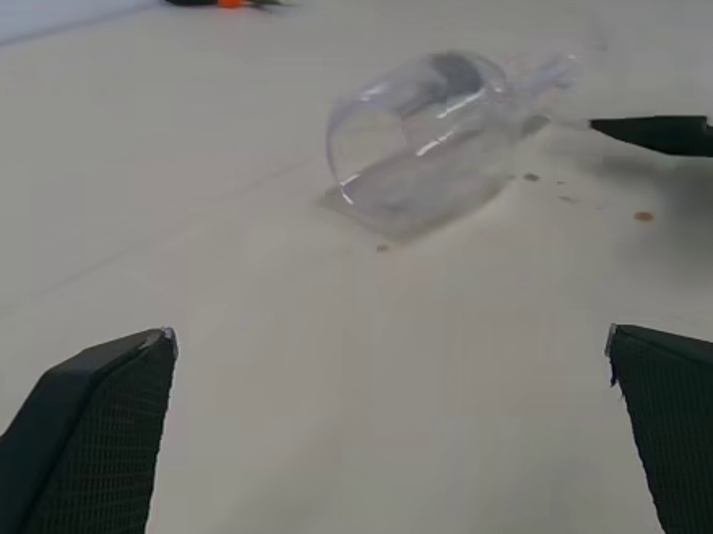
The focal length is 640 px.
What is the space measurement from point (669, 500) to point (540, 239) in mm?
212

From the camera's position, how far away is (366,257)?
0.908 ft

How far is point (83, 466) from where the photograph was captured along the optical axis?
67 millimetres

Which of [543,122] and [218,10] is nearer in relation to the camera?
[543,122]

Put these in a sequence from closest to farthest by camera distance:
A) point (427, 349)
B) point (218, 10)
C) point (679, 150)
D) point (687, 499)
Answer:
point (687, 499) < point (427, 349) < point (679, 150) < point (218, 10)

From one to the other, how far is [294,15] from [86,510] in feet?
1.995

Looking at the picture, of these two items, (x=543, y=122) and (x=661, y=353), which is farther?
(x=543, y=122)

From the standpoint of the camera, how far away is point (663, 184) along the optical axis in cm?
32.5

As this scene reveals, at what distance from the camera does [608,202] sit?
12.31 inches

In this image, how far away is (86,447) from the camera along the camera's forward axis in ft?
0.222

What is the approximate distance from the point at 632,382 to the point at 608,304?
0.530 feet

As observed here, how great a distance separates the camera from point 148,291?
0.259 meters

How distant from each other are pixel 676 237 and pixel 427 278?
0.379 feet

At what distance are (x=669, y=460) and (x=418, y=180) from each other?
0.815 ft

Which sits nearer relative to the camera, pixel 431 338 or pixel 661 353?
pixel 661 353

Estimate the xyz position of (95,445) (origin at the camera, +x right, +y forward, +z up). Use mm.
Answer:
(-29, 69, -20)

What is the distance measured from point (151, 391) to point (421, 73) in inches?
10.68

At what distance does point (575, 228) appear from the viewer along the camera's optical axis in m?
0.295

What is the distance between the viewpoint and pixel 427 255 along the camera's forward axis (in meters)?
0.278

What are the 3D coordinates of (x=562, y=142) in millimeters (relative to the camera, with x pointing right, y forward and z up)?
(116, 365, 70)

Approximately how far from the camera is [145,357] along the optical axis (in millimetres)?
88

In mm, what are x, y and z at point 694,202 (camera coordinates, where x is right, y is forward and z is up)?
(161, 309, 31)

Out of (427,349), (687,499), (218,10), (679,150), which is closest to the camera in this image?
(687,499)
